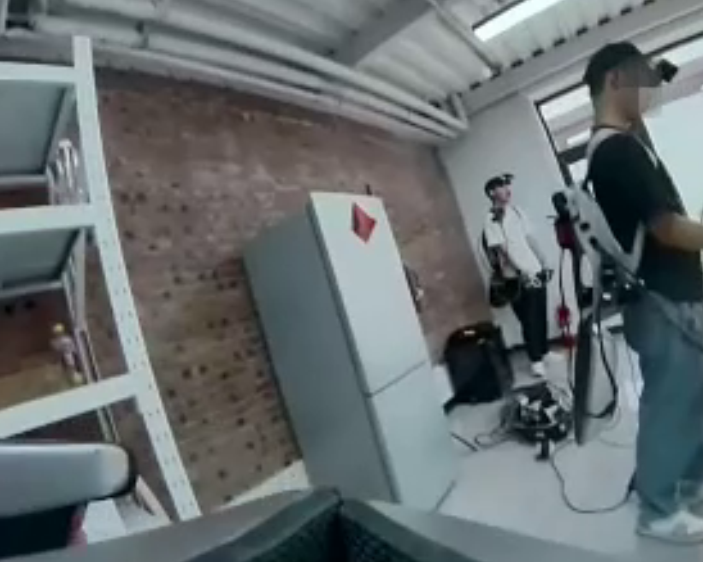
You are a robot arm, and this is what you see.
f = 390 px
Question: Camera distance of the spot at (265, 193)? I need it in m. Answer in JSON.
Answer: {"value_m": 2.16}

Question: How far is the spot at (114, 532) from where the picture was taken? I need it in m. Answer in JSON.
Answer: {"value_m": 0.69}

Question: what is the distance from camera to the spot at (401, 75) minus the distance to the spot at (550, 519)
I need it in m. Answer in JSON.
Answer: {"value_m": 2.02}

